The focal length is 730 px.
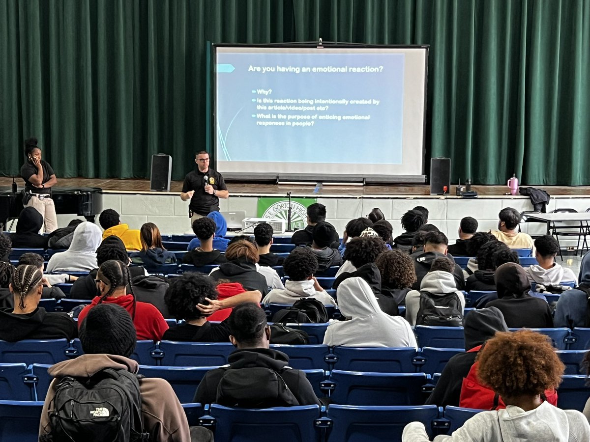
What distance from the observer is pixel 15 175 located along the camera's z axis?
12.8 m

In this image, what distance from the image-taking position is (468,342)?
3.14 meters

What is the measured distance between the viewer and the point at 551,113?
12.3 m

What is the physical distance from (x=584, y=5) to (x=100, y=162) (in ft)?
28.4

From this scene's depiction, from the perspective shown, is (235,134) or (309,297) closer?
(309,297)

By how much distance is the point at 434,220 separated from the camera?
1062 cm

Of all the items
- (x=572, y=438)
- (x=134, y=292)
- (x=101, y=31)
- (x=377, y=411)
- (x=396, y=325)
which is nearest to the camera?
(x=572, y=438)

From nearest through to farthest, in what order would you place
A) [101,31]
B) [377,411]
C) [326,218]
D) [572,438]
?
[572,438] < [377,411] < [326,218] < [101,31]

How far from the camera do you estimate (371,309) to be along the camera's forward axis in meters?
3.80

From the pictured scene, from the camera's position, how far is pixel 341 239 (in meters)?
9.44

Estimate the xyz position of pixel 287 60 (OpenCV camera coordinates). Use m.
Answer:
(-0.12, -2.60, 11.81)

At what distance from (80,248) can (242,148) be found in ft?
21.3

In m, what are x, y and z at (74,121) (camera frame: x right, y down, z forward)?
(-3.85, -1.75, 12.73)

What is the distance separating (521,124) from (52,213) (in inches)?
301

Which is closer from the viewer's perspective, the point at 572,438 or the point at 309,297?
the point at 572,438

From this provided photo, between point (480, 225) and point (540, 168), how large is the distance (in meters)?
2.45

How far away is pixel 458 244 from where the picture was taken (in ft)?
22.4

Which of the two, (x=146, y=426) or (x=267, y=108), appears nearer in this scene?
(x=146, y=426)

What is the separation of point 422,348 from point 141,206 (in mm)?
7662

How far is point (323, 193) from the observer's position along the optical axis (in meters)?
10.8

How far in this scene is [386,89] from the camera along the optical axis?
11.7 meters

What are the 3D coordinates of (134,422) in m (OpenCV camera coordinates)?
(-0.49, 0.61, 2.22)

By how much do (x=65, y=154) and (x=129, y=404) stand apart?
11192 millimetres
